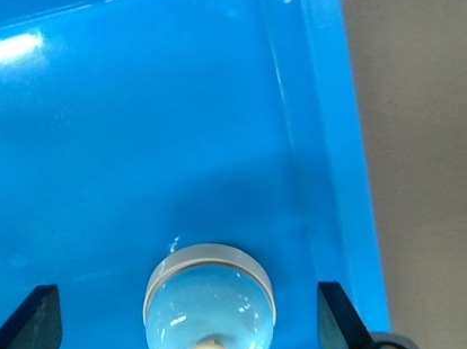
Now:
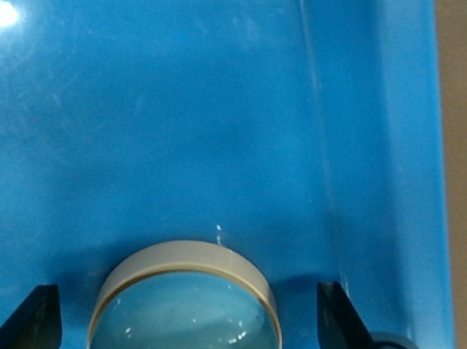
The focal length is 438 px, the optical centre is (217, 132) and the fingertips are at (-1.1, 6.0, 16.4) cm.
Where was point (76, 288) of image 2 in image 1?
[132, 278]
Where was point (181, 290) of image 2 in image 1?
[205, 278]
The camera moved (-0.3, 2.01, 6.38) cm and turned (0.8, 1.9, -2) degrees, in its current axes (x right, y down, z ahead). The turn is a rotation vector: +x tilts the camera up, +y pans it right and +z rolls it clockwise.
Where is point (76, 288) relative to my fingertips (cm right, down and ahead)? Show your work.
Match in image 1: (132, 278)
Lens distortion: small
With the camera's turn undone = (132, 278) rotated by (-0.8, -1.9, 2) degrees = (111, 283)
Parallax in x = 111 - 76 = 35 px
Pixels from centre = 111 - 217 = -106 px
Depth = (focal length × move right - pixels from centre × move ahead) / parallax = (438 × (-0.3) - (-106) × 6.38) / 35 = (-131.4 - (-676.28)) / 35 = 544.88 / 35 = 15.6 cm
Right of the camera = (x - centre x) × depth / focal length = (76 - 217) × 15.6 / 438 = -5.0 cm
Down from the camera = (y - centre y) × depth / focal length = (288 - 132) × 15.6 / 438 = 5.6 cm
Offset = (right, down, depth) - fingertips = (-5.0, 5.6, 15.6) - (-1.1, 6.0, 16.4) = (-3.9, -0.4, -0.8) cm
Between the fingers? maybe
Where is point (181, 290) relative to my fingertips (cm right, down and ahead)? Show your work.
Match in image 1: (205, 278)
Lens distortion: small
With the camera's turn undone = (205, 278) rotated by (-0.8, -1.9, 2) degrees = (185, 284)
Parallax in y = 284 - 290 = -6 px, too small to triangulate
Depth ≈ 12.9 cm
Right of the camera = (x - centre x) × depth / focal length = (181 - 217) × 12.9 / 438 = -1.1 cm
Down from the camera = (y - centre y) × depth / focal length = (290 - 132) × 12.9 / 438 = 4.7 cm
Offset = (right, down, depth) - fingertips = (-1.1, 4.7, 12.9) - (-1.1, 6.0, 16.4) = (0.0, -1.3, -3.5) cm
Between the fingers? maybe
